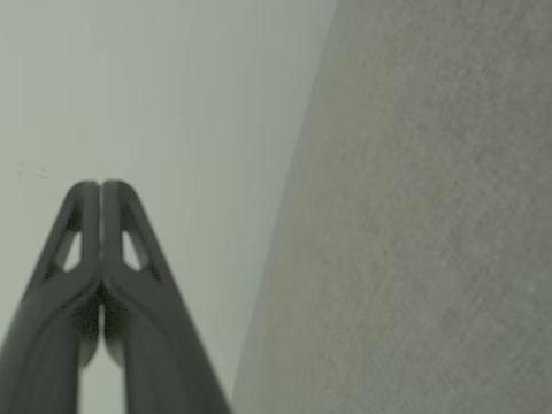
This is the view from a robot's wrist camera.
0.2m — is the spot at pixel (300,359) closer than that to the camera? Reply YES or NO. NO.
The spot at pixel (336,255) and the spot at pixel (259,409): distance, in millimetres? Approx. 218mm.
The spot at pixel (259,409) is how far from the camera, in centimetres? Approx. 49.9cm.
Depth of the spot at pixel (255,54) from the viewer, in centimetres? Approx. 58.3cm.
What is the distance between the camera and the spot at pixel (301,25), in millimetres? Approx. 583mm.
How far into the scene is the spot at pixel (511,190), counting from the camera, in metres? Approx. 0.212m.
